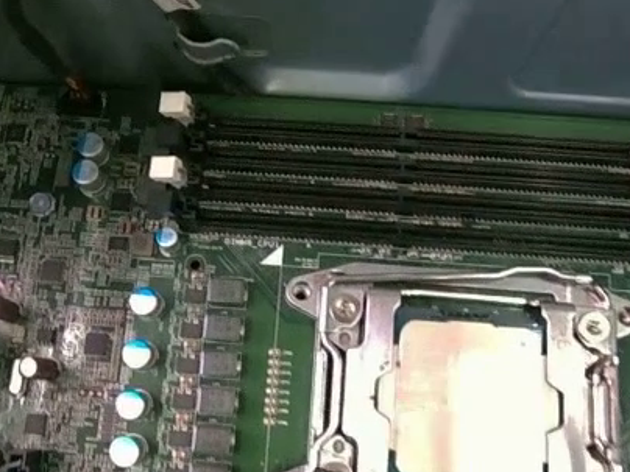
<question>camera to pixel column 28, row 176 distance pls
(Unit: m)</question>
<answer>Roughly 0.189 m.</answer>
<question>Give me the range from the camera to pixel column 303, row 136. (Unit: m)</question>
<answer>Roughly 0.194 m.</answer>
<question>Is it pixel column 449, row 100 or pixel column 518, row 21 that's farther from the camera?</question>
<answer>Pixel column 449, row 100.</answer>
